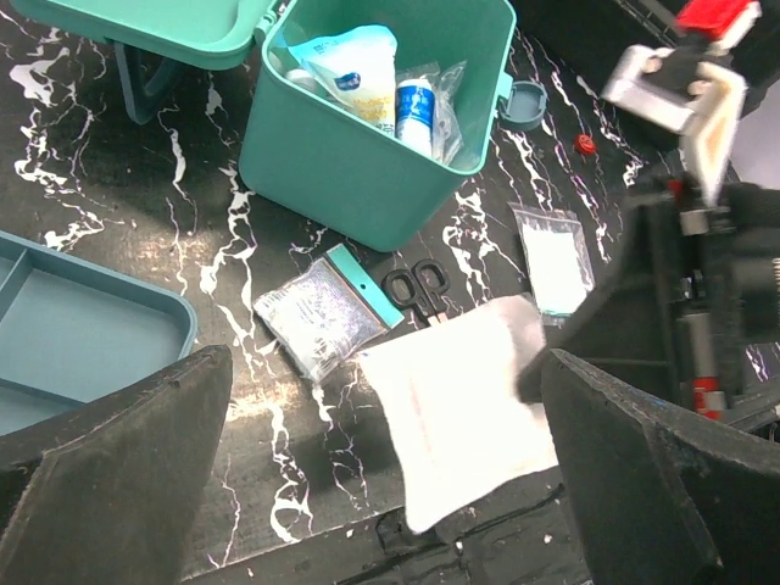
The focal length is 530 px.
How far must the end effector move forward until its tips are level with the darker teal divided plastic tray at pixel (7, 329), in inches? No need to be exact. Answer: 4
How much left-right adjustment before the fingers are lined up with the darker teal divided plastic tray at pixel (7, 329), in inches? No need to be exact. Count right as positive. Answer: -9
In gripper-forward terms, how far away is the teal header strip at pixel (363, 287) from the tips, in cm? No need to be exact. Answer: 19
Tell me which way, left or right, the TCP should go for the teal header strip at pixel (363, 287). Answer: left
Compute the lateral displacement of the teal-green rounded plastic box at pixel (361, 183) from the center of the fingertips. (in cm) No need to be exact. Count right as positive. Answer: -2
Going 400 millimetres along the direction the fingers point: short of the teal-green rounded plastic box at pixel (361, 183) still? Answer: No
